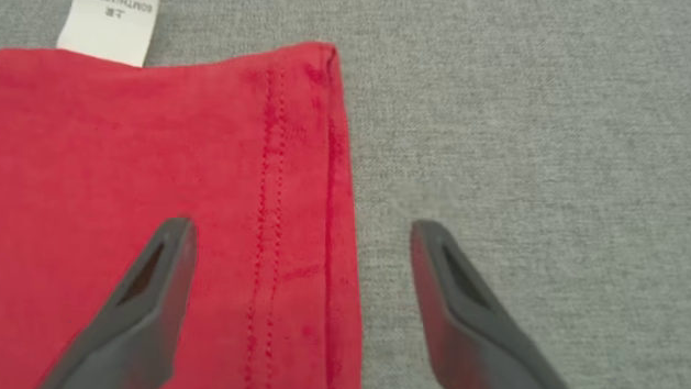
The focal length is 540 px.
### How far away from the viewer does the care label @ (110, 9) sit?
6.3 in.

### nearer the camera? the red hem @ (303, 157) or pixel (201, 324)
Pixel (201, 324).

### How distant is the care label @ (110, 9) from the red hem @ (303, 157)?
3.1 in.

### Let me check the distance from pixel (292, 143) to pixel (592, 10).
4.7 in.

### Pixel (390, 217) and pixel (592, 10): which one is nearer to the camera?
Pixel (390, 217).

### Give me the range from the camera to pixel (628, 365).
5.3 in.

### I'm checking: pixel (292, 143) further than 8 in from the camera? Write 1 for yes and 0 for no.
0

